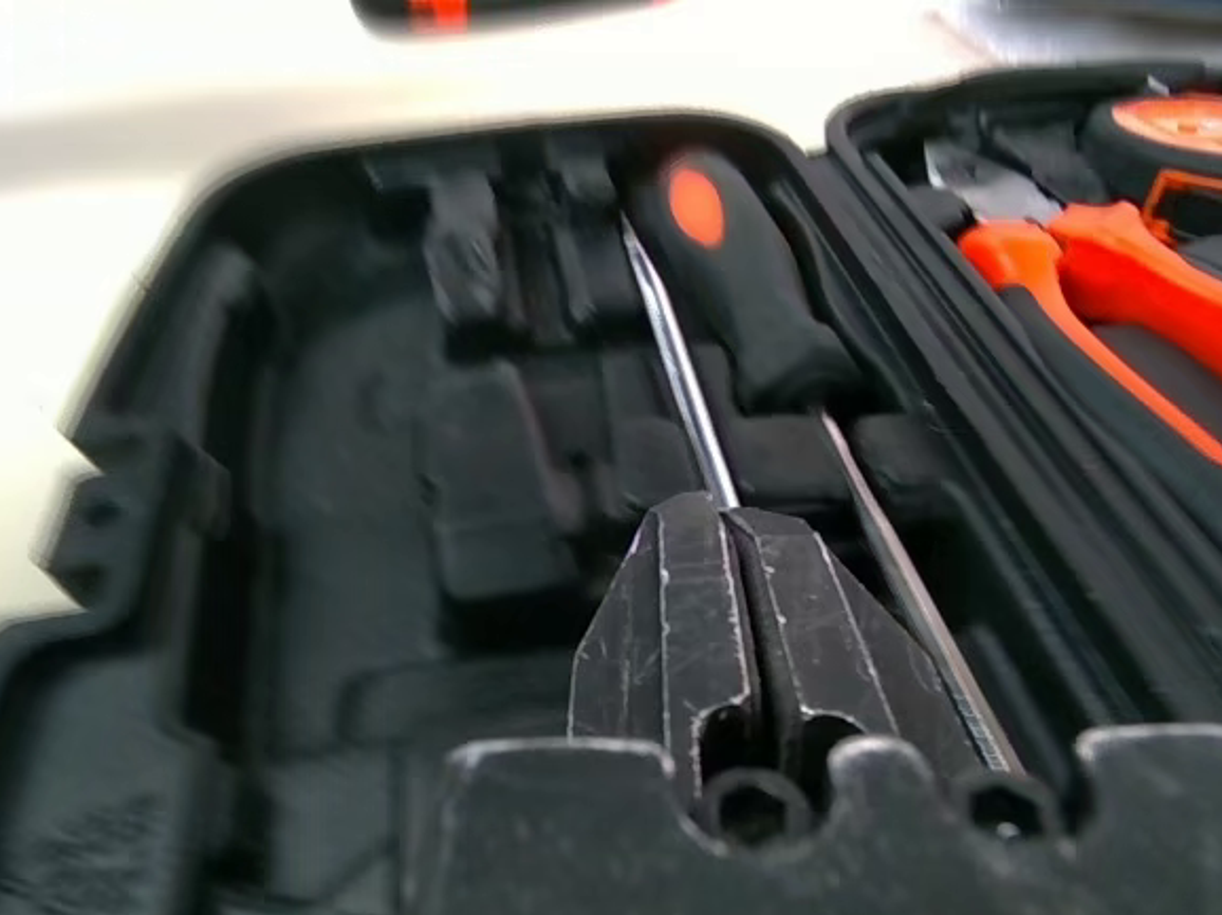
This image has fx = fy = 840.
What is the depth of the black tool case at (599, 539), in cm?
11.5
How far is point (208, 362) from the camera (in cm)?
15.2
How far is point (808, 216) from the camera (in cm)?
18.3
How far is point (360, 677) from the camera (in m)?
0.122
